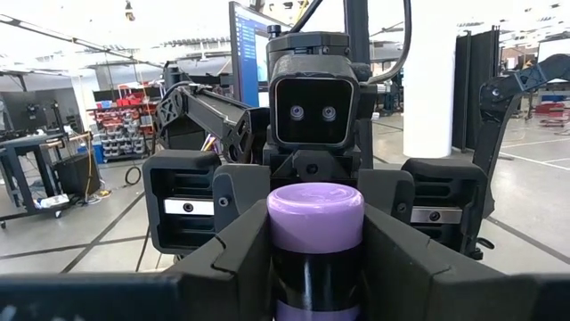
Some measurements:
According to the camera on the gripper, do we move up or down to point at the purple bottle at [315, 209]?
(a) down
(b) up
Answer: b
